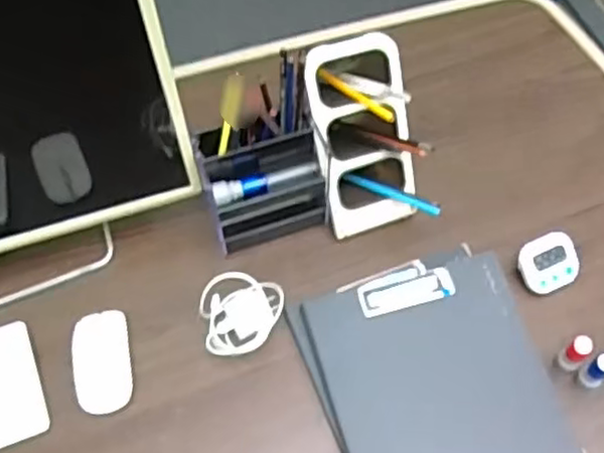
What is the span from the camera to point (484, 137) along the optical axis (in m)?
0.944

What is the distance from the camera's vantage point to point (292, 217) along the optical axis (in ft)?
2.923

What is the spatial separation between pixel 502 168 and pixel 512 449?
379 millimetres

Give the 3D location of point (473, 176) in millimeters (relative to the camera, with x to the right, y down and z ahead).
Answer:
(230, -67, 941)

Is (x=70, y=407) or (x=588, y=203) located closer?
(x=70, y=407)

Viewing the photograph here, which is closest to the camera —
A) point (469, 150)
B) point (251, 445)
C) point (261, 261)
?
point (251, 445)

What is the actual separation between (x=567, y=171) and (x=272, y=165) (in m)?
0.393

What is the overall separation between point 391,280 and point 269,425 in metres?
0.214

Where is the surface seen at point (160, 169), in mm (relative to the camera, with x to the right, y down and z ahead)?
(-192, -77, 972)

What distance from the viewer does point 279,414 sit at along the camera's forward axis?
2.480 ft

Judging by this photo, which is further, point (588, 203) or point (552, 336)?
point (588, 203)

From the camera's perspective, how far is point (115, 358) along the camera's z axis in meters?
0.777

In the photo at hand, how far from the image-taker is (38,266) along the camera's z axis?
0.848 metres

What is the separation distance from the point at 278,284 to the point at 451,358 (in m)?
0.208

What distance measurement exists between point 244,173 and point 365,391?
0.889 ft

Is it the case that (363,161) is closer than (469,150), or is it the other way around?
(363,161)

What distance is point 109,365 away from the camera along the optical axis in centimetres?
77.4

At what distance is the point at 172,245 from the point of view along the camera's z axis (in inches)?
33.31

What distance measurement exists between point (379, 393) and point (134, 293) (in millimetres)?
300

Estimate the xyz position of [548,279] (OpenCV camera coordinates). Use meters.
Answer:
(0.286, 0.062, 0.813)

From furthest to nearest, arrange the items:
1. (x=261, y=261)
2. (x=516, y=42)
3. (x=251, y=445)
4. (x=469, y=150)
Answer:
(x=516, y=42), (x=469, y=150), (x=261, y=261), (x=251, y=445)

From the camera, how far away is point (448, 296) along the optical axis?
0.801 metres

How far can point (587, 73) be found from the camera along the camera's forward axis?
3.280 ft
